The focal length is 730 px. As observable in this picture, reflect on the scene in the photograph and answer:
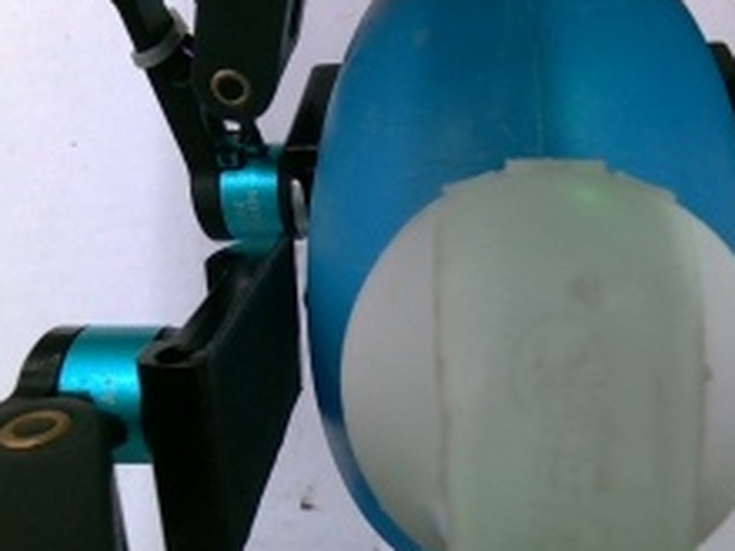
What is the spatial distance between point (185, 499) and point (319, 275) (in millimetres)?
28

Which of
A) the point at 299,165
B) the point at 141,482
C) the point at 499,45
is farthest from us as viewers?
the point at 141,482

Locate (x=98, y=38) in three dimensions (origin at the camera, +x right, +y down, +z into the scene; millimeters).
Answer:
(-145, -129, 406)

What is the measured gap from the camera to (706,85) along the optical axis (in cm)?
8.0

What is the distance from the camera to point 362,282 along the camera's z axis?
0.075 m

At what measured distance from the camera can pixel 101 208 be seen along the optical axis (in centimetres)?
40.1

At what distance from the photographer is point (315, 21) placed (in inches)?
15.39

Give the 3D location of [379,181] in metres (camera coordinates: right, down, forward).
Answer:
(0.001, -0.010, 0.076)

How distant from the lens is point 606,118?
7.3 centimetres

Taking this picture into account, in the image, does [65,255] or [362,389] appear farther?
[65,255]

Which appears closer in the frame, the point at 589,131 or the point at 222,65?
the point at 589,131

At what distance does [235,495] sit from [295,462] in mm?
310

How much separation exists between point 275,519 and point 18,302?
18.0 centimetres

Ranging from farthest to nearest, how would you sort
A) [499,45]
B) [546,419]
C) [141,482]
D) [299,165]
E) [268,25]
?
[141,482]
[299,165]
[268,25]
[499,45]
[546,419]

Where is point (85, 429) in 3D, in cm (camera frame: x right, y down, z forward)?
(-2.6, 1.4, 7.0)

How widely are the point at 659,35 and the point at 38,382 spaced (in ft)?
0.256

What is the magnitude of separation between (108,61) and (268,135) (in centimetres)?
9.8

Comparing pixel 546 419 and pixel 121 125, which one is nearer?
pixel 546 419

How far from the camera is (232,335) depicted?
0.080 m

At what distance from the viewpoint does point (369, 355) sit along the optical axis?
0.066 m

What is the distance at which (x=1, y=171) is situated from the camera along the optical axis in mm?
409

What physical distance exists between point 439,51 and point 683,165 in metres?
0.029

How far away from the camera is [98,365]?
80 mm
